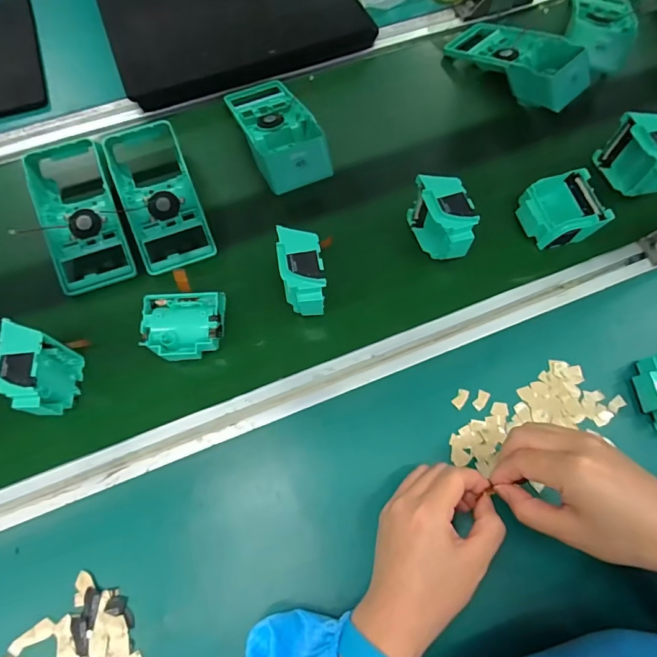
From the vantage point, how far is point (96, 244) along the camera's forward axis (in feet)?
1.60

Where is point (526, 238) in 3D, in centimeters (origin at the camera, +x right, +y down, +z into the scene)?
(22.9, -10.4, 50.0)

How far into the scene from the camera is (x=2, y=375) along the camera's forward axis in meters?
0.37

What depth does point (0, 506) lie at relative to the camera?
15.52 inches

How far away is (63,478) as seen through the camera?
0.40 meters

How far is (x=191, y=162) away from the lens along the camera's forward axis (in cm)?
55.1

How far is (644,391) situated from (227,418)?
1.348ft

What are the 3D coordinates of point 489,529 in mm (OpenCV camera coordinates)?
(118, 147, 316)

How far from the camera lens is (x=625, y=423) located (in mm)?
449

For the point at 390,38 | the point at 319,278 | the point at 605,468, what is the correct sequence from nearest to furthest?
the point at 605,468
the point at 319,278
the point at 390,38

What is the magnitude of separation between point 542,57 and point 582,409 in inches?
18.23

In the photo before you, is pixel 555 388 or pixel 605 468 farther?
pixel 555 388

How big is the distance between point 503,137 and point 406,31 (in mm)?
217

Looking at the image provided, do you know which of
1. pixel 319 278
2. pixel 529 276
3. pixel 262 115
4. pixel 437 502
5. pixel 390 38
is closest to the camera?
pixel 437 502

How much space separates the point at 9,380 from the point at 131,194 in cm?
24.2

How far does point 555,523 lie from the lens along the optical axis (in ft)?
0.99

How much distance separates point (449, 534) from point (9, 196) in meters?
0.62

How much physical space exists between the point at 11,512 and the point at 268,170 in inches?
16.66

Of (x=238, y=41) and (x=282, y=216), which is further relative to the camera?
(x=238, y=41)

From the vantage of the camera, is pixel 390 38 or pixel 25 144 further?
pixel 390 38

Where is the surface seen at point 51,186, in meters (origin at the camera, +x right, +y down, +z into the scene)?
(-0.333, -0.171, 0.520)

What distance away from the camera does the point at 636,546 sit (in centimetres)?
27.2

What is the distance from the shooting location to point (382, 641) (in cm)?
29.2
